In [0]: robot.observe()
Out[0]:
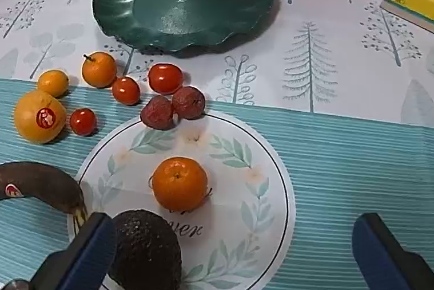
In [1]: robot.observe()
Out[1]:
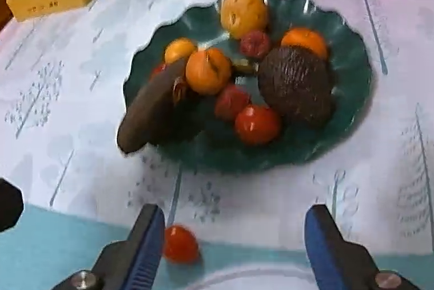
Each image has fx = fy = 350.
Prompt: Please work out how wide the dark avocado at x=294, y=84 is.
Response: The breadth of the dark avocado at x=294, y=84 is about 2.4 inches.

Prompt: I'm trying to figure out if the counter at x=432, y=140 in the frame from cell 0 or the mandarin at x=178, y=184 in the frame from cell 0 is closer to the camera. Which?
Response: Between the counter at x=432, y=140 in the frame from cell 0 and the mandarin at x=178, y=184 in the frame from cell 0, the lens is nearest to the mandarin.

